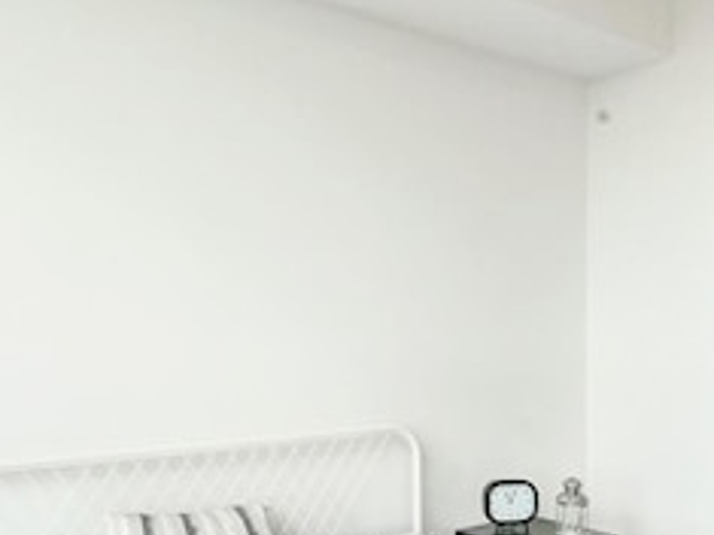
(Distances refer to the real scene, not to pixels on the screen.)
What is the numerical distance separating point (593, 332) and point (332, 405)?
1.36 metres

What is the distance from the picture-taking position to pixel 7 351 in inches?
87.6

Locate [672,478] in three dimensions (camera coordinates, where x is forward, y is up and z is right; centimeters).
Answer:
(323, -84, 125)

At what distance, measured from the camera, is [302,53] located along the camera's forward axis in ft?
9.26

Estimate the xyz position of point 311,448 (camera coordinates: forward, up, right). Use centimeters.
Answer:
(272, -59, -14)

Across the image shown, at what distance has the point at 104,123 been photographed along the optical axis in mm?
2422

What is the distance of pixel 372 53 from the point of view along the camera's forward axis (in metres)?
3.00

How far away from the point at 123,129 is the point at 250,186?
412 millimetres

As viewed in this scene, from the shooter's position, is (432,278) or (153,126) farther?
(432,278)

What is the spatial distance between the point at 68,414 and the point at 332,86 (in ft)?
4.40

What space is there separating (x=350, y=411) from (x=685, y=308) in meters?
1.39

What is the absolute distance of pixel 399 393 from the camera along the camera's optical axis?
2.97 meters

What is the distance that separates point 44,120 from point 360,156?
1030mm

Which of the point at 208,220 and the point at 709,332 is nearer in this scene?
the point at 208,220

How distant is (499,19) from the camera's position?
2.98 meters

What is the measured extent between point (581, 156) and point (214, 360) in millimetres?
1914

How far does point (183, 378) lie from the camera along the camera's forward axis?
8.19 ft

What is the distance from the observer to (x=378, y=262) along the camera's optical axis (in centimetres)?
295

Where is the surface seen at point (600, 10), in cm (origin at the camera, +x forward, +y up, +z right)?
(307, 90, 87)

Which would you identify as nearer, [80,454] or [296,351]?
[80,454]

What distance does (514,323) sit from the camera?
3.34 metres
